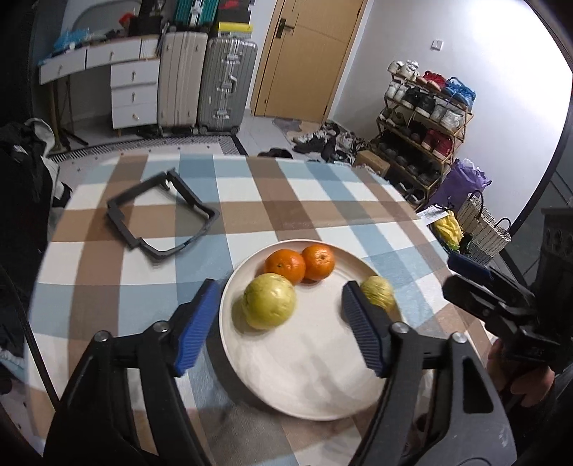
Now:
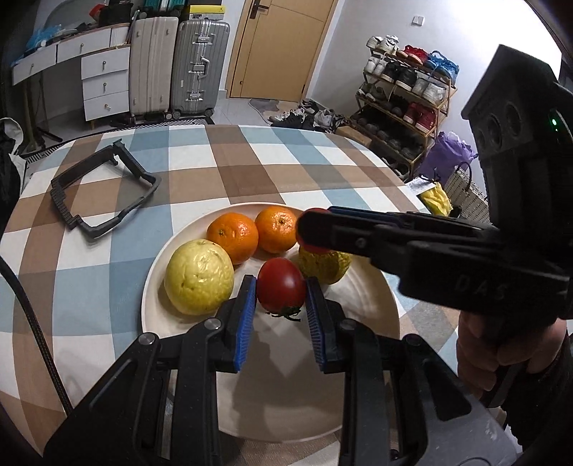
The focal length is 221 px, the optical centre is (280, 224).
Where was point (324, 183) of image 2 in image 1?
[351, 219]
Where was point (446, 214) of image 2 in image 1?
[457, 242]
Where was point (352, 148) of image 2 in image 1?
[374, 182]
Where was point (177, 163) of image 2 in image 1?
[226, 195]
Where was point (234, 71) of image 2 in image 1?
[259, 89]
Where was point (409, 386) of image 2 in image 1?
on the gripper
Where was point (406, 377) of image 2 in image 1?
on the gripper
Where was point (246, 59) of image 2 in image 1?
[271, 78]
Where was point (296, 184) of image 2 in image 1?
[328, 220]
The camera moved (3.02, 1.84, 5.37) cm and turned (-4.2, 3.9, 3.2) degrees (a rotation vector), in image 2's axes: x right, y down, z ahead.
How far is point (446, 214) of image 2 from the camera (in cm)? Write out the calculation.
In image 1: (457, 242)
Lens distortion: too large to triangulate
Depth ≈ 65.9 cm
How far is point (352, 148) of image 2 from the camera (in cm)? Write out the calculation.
In image 1: (374, 182)
Lens distortion: too large to triangulate
Depth ≈ 45.2 cm
